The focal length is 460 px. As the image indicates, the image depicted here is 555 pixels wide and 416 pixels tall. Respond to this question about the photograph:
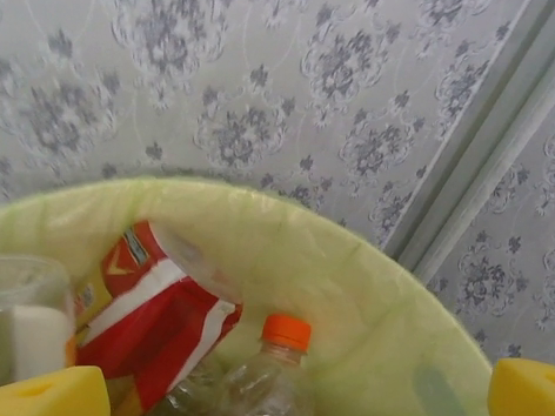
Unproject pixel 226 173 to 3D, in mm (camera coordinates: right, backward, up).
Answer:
(-38, -345, 26)

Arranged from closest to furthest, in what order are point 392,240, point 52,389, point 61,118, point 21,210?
point 52,389 < point 21,210 < point 61,118 < point 392,240

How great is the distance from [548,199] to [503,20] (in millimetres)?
135

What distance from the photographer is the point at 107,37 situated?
0.26 meters

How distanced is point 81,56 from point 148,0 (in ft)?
0.16

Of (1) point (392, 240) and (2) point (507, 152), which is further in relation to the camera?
(1) point (392, 240)

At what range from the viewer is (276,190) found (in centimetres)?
37.1

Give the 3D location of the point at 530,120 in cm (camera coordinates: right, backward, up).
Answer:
(19.5, -34.4, 6.7)

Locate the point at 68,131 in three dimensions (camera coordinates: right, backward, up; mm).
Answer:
(-129, -287, 48)

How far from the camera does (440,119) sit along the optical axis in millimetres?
370

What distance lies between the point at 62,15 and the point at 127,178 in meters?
0.11

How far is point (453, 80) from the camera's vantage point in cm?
34.7

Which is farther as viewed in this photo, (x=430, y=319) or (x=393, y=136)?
(x=393, y=136)

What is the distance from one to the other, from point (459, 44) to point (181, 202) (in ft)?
0.75

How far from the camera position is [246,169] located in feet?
1.14

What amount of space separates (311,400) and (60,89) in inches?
9.33

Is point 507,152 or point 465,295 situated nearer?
point 507,152

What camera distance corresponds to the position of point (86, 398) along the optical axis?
0.09 metres

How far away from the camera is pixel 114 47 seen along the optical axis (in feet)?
0.86

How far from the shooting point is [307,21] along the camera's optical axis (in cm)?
28.5

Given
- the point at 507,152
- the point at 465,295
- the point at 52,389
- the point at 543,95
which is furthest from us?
the point at 465,295

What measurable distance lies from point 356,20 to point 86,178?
20.7 centimetres

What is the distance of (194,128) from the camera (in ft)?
1.02
